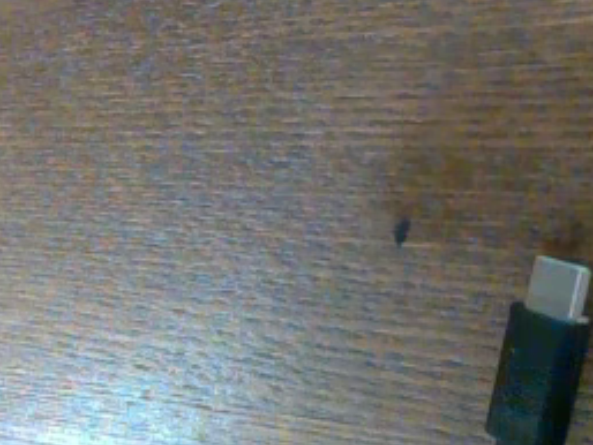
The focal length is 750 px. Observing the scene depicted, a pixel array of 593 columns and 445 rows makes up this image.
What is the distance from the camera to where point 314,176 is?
11.5 centimetres

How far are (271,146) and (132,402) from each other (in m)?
0.06

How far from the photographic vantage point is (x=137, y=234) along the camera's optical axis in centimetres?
13.6

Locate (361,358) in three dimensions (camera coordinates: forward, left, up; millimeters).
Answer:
(118, -10, -21)

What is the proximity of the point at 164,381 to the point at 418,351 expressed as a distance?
5.3 cm

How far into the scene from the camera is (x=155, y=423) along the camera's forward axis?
14.4 centimetres

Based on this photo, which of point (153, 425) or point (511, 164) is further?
point (153, 425)

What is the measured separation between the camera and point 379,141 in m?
0.11

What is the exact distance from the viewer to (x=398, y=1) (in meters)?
0.10

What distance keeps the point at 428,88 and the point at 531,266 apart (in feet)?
0.09

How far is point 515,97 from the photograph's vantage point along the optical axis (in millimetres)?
96

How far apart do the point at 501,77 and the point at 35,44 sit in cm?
8.7

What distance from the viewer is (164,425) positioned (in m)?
0.14

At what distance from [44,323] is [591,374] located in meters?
0.11

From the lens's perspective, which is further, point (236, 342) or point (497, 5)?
point (236, 342)

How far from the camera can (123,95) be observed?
131 mm

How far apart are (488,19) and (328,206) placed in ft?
0.12

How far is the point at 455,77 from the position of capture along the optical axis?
0.10m

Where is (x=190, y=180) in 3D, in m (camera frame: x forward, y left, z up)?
(0.127, 0.018, 0.007)

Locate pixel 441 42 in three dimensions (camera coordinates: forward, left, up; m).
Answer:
(0.100, -0.020, 0.024)
